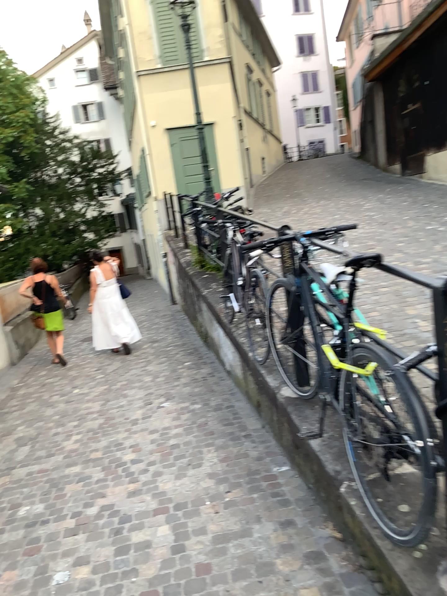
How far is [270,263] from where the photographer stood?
9.61 ft

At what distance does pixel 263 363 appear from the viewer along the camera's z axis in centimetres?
346

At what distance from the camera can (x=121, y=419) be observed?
4527mm

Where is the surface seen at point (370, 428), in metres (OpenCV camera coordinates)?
(0.57, 0.52, 1.95)

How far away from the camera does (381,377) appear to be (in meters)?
2.13

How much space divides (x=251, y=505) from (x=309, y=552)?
0.52 metres

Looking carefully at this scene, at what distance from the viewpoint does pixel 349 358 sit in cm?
209

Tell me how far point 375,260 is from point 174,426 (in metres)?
2.55

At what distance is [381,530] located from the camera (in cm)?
180

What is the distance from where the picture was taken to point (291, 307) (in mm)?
2674

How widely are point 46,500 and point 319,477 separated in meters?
1.85

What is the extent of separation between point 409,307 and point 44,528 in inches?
129

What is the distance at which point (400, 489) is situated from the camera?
2.02 m

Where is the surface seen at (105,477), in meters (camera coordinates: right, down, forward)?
(-0.82, 1.24, 3.40)

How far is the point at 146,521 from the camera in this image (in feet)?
9.02

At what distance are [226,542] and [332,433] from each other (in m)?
0.76

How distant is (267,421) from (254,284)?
45.7 inches

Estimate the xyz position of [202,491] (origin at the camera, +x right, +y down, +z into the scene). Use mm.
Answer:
(-131, 1173, 2979)
